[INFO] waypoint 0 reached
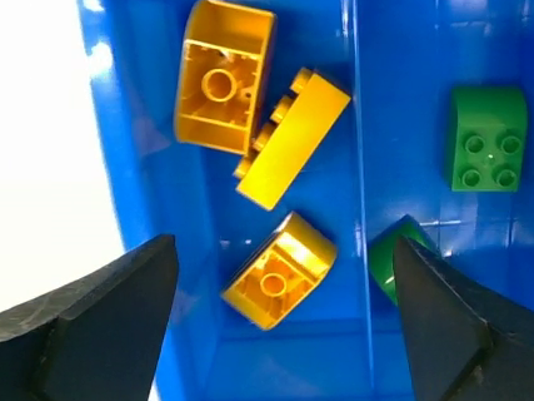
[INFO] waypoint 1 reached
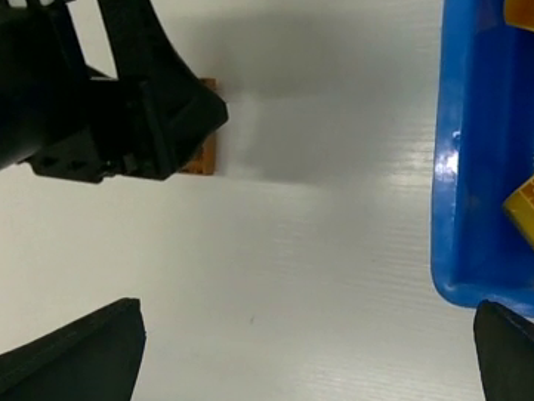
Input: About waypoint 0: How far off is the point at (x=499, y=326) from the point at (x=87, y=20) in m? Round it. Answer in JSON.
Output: {"answer_m": 0.15}
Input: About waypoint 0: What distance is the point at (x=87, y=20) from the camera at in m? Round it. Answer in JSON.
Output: {"answer_m": 0.16}
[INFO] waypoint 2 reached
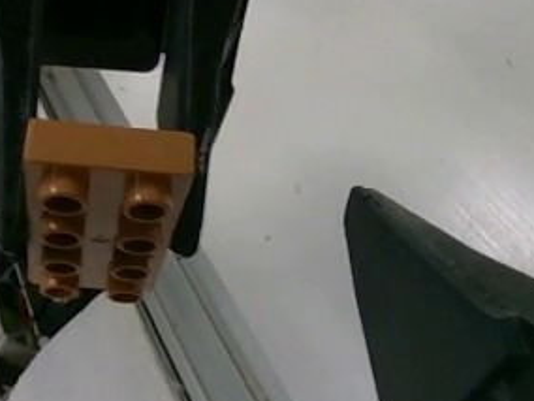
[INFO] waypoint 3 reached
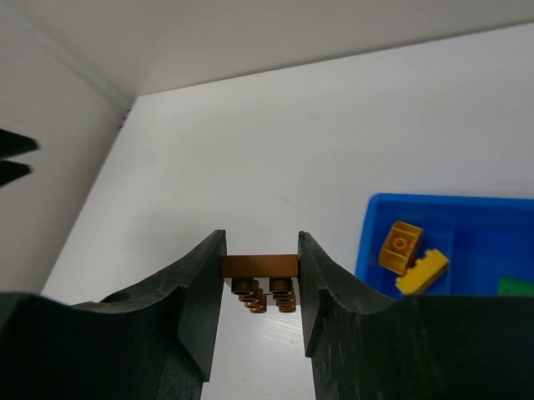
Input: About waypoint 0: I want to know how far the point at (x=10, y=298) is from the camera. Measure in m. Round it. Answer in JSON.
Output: {"answer_m": 0.30}
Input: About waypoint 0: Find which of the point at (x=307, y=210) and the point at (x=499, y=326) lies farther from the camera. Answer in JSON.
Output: {"answer": "point at (x=307, y=210)"}
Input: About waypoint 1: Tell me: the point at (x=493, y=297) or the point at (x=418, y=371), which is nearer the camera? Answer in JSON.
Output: {"answer": "point at (x=493, y=297)"}
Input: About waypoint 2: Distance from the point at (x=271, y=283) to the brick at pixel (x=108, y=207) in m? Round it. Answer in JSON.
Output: {"answer_m": 0.37}
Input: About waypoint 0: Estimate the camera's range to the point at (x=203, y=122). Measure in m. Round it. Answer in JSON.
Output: {"answer_m": 0.21}
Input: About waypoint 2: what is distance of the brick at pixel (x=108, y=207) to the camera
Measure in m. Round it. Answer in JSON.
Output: {"answer_m": 0.15}
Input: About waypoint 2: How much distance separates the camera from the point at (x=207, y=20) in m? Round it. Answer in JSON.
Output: {"answer_m": 0.17}
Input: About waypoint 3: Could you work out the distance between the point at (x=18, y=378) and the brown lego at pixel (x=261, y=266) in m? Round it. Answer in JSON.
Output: {"answer_m": 0.10}
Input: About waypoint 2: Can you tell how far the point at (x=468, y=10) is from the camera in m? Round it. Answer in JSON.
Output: {"answer_m": 0.51}
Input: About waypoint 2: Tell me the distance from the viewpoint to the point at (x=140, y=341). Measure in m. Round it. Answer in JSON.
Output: {"answer_m": 0.55}
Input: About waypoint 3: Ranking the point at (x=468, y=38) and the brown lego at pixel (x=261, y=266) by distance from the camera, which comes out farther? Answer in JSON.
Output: {"answer": "point at (x=468, y=38)"}
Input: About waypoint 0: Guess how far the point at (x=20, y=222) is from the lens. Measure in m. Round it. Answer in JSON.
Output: {"answer_m": 0.28}
